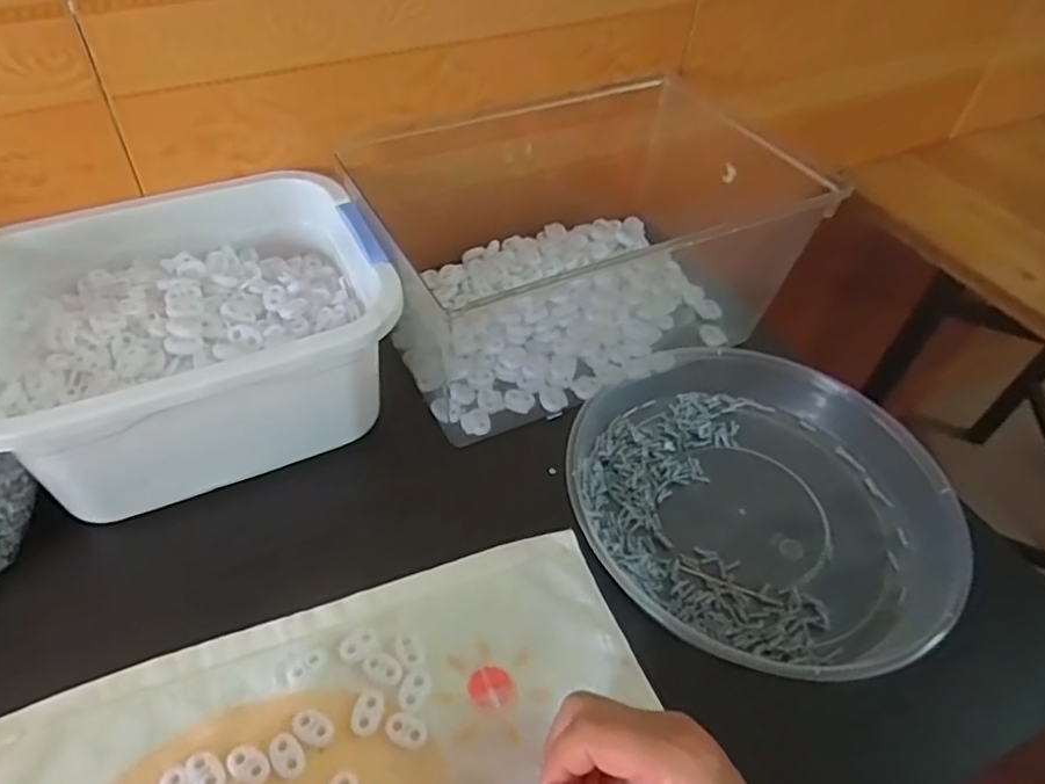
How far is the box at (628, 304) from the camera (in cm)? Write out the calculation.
Edge pixels: (393, 332), (850, 190)
True span ≈ 37.9 cm
Apparent span = √((850 - 393)² + (332 - 190)²) = 479 px
Focal length ≈ 680 px
Distance = focal length × true span / apparent span = 680 × 37.9 / 479 = 53.8 cm
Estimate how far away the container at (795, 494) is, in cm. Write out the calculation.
Edge pixels: (576, 515), (965, 515)
True span ≈ 25.1 cm
Apparent span = 965 - 576 = 389 px
Distance = focal length × true span / apparent span = 680 × 25.1 / 389 = 43.9 cm
